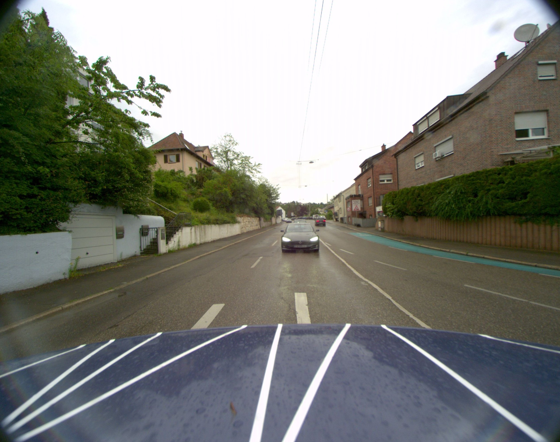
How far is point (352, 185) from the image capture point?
43786mm

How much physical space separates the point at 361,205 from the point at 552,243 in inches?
1008

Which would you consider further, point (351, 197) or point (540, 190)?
point (351, 197)

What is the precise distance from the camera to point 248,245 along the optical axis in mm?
14472

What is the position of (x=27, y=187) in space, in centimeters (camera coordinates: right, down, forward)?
(-662, -89, 530)

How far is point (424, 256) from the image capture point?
30.2ft

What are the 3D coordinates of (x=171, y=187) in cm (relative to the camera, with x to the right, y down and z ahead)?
(-810, -249, 1506)

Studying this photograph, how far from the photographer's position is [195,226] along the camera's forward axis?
47.3 feet

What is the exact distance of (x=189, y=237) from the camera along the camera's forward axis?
13544 millimetres

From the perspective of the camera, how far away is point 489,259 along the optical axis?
8.14 metres

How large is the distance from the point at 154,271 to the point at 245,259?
3636 mm

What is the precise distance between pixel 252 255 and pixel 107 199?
6840 mm

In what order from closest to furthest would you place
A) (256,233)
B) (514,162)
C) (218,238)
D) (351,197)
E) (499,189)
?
1. (499,189)
2. (514,162)
3. (218,238)
4. (256,233)
5. (351,197)

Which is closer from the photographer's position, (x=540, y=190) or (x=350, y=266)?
(x=350, y=266)

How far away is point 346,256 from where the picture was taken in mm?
9119

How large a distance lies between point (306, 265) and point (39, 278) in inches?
315

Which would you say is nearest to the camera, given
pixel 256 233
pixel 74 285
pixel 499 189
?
pixel 74 285

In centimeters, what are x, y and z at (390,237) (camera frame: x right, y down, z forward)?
(893, 137, 1621)

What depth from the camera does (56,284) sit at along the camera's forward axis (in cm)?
601

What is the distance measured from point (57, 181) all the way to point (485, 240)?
18316mm

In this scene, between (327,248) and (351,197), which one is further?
(351,197)

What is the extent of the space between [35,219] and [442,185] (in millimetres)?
18105

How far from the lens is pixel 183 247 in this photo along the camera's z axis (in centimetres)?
1284
